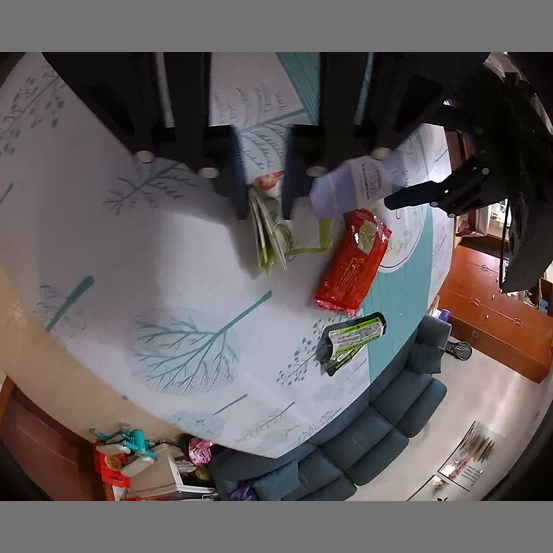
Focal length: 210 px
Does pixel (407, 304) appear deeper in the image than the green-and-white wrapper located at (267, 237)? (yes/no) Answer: yes
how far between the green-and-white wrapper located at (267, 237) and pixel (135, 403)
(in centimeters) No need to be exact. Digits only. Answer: 18
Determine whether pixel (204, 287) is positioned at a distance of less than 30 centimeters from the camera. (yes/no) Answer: yes
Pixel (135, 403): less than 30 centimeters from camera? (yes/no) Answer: yes
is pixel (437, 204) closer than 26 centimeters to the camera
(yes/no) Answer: yes
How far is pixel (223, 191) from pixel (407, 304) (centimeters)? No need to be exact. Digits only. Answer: 35
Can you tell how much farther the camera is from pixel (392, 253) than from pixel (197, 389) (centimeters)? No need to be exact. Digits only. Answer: 8
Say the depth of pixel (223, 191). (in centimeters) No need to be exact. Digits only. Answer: 9
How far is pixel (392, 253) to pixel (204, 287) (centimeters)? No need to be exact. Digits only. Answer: 22
